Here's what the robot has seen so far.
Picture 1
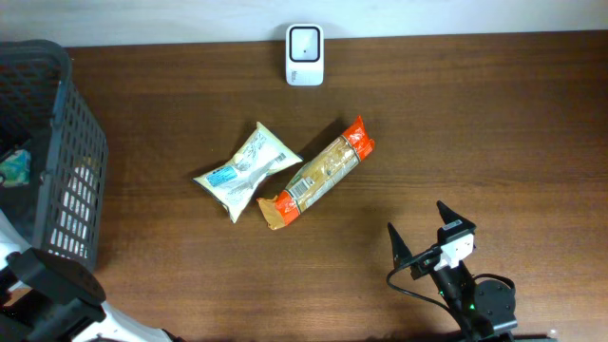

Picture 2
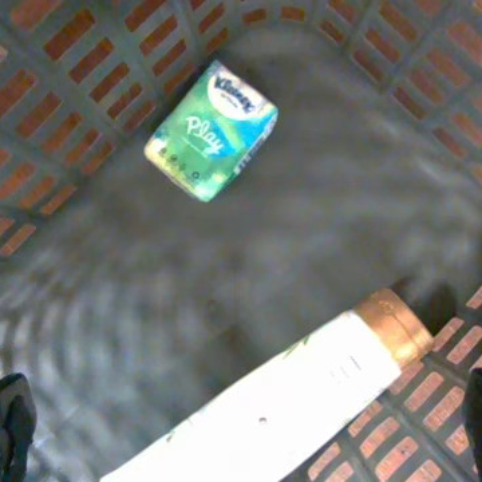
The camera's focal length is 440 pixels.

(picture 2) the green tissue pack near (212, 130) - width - 7.6 centimetres
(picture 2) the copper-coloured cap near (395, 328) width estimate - 2.7 centimetres
